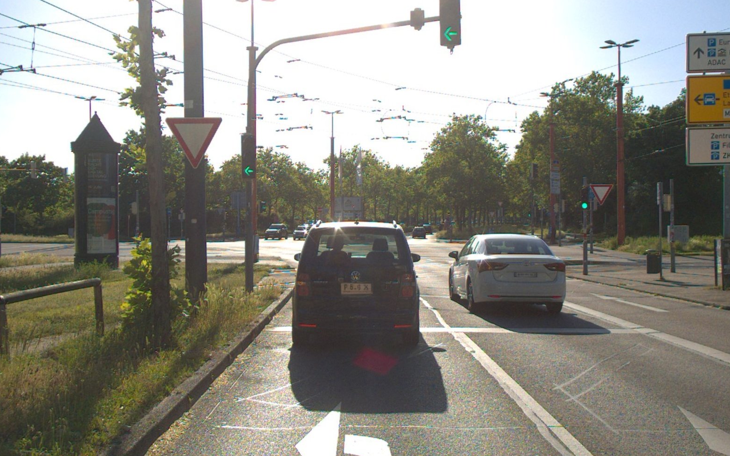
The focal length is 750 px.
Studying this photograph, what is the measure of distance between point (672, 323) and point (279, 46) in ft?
28.6

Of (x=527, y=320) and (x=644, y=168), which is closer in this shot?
(x=527, y=320)

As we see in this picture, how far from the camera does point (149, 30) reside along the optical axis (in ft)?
30.0

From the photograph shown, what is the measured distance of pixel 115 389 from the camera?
20.5ft

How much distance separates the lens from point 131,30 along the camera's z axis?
29.5 ft

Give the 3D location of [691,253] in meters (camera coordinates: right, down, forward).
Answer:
(17.35, 1.29, 40.05)

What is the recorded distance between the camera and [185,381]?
6.95 m

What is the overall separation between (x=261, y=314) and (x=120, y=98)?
183 inches

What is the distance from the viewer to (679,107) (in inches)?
771

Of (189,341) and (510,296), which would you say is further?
(510,296)

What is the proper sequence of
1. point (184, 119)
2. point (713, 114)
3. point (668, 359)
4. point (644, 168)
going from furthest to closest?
1. point (644, 168)
2. point (713, 114)
3. point (184, 119)
4. point (668, 359)

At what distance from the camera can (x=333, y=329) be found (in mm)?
9353

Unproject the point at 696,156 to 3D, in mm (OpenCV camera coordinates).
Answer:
(8578, -1765, 19435)

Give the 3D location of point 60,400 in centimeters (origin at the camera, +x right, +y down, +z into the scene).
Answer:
(-231, 125, 572)

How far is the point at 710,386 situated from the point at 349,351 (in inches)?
164

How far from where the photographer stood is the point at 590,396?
7.07 m

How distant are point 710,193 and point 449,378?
211 feet

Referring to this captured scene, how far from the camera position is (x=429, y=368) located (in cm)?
860

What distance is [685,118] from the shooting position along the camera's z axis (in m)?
19.5

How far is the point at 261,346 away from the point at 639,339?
5.38 m

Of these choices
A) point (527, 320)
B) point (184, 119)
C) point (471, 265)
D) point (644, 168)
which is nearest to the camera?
point (184, 119)

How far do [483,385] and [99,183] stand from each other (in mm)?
21912

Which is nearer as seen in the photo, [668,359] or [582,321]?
[668,359]
